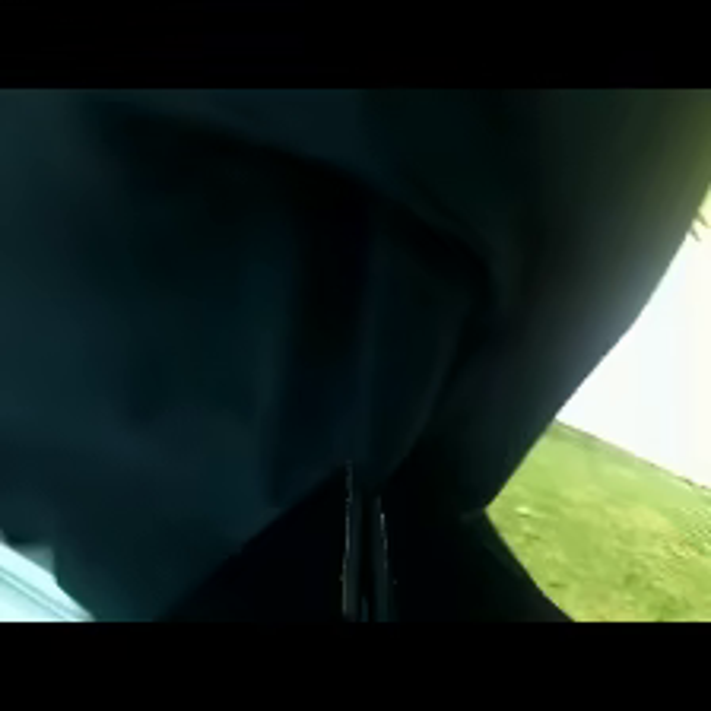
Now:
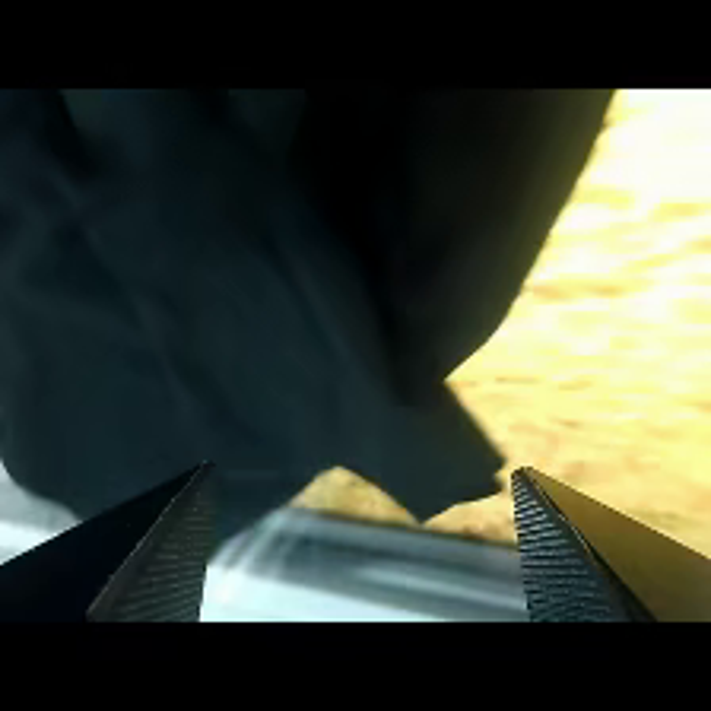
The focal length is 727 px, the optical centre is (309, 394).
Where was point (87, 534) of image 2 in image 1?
on the gripper
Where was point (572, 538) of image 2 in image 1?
on the gripper
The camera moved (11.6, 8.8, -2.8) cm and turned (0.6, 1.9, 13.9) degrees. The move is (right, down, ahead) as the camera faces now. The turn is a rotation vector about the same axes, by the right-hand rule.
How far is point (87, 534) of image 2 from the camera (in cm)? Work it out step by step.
In image 1: it moves with the camera, so can't triangulate
Depth ≈ 13.2 cm
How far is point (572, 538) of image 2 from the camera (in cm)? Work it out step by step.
In image 1: it moves with the camera, so can't triangulate
Depth ≈ 14.8 cm
